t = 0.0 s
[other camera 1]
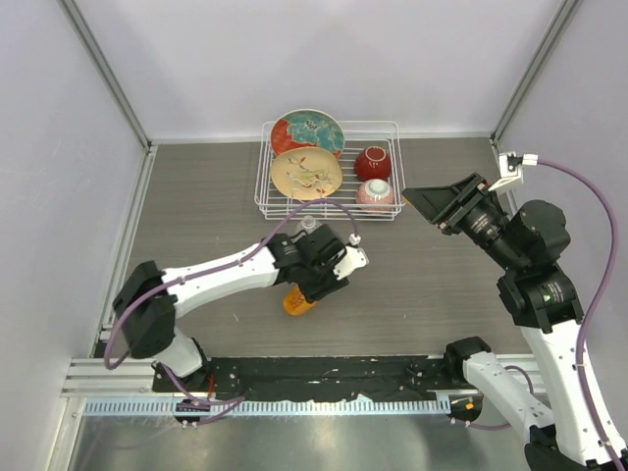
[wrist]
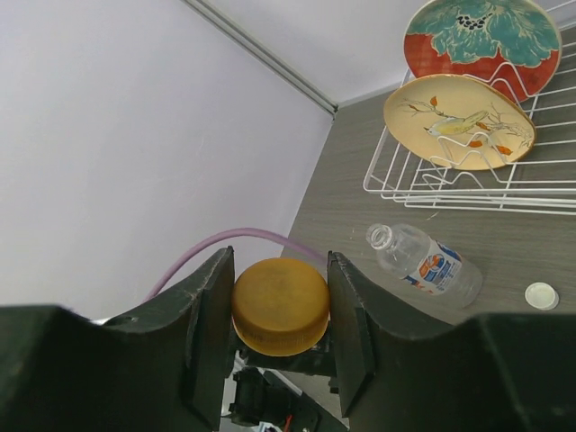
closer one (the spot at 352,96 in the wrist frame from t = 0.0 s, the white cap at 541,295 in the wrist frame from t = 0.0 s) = white cap at 541,295 in the wrist frame from t = 0.0 s
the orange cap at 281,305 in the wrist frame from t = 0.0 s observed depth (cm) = 12.8
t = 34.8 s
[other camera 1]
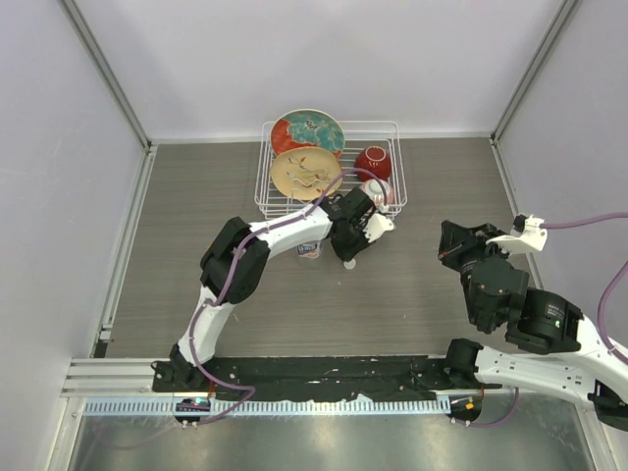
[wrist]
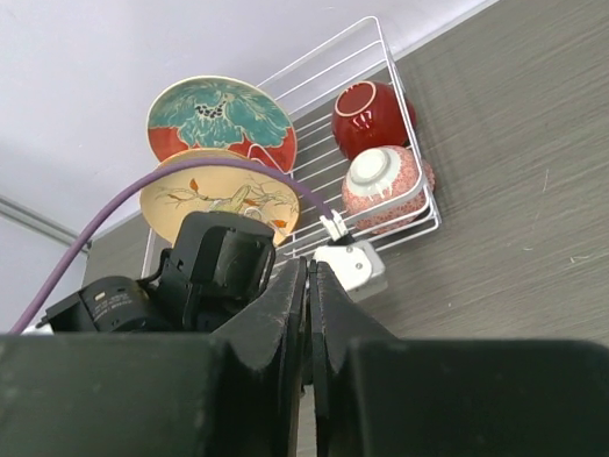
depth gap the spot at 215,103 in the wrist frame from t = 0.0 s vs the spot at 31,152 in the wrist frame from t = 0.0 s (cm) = 19.5
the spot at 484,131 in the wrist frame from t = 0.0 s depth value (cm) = 49.7
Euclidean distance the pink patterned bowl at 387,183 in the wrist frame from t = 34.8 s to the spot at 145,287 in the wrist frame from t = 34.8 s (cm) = 27.5
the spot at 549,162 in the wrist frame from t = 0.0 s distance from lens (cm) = 46.8
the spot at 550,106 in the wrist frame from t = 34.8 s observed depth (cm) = 50.7
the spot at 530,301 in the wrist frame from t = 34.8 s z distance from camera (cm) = 42.5
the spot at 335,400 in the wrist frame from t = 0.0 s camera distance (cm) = 60.0
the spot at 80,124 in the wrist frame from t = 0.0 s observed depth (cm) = 74.9
